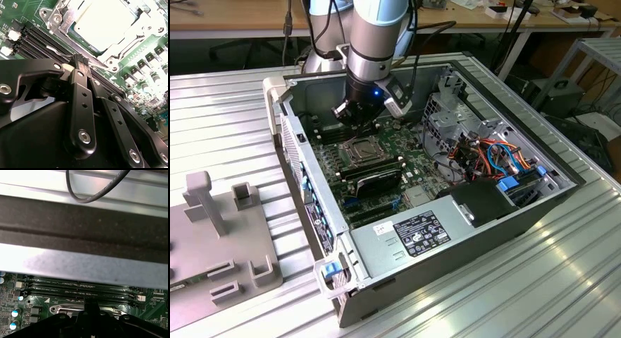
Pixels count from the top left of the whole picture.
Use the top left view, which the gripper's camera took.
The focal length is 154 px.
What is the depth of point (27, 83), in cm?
9.8
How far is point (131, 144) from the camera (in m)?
0.080
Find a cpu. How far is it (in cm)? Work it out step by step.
Pixel: (105, 21)
Opposite edges: (87, 8), (123, 37)
Size in pixels = √((123 − 87)² + (37 − 8)²) = 46 px
Physical size ≈ 4.3 cm
Depth = focal length × physical size ÷ size in pixels = 154 × 4.3 ÷ 46 = 14.4 cm
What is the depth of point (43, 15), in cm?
14.6
